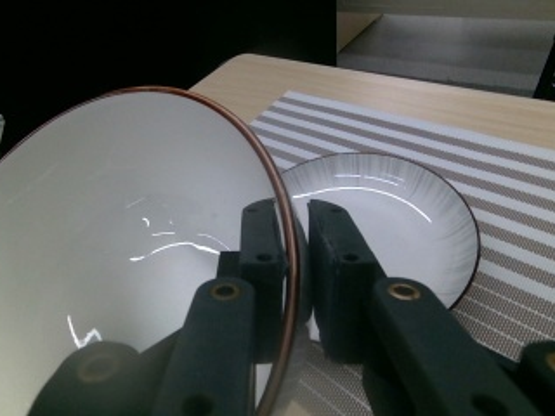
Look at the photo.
Query: Report the depth value at the surface at x=75, y=260. I need it in meters.
Result: 0.181
Query: What's the difference between how far the small white plate located at x=401, y=215 is and how far the surface at x=498, y=279 is from the camera in meters?
Result: 0.046
Query: please estimate depth for the bowl located at x=106, y=260
I need it in meters.
Result: 0.182
Query: From where this photo was taken, how far away is the surface at x=524, y=122 in meters?
Result: 0.376
